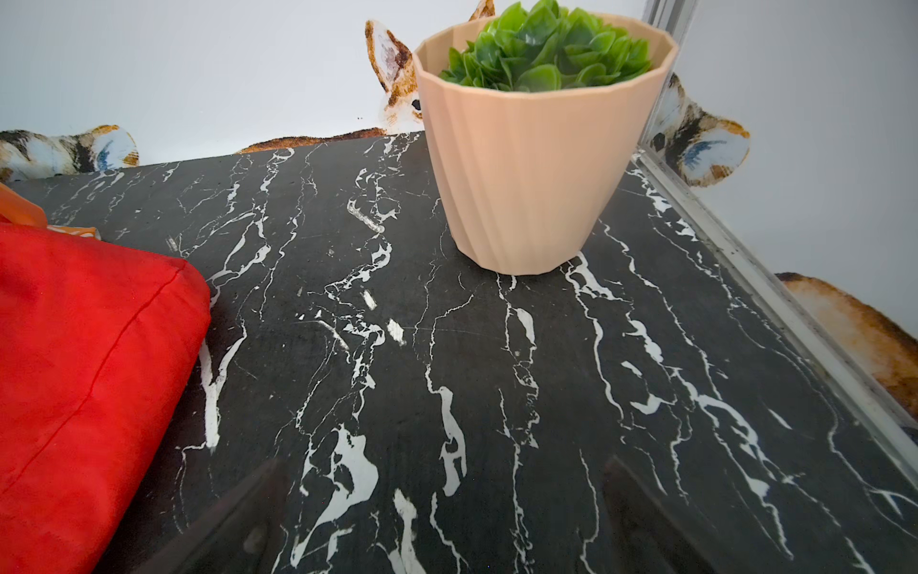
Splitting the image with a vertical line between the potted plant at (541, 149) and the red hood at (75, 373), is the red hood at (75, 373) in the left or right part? left
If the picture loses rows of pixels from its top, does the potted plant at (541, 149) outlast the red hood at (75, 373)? no
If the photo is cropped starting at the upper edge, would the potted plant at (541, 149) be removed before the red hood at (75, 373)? yes
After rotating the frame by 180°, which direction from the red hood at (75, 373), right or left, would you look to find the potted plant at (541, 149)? left
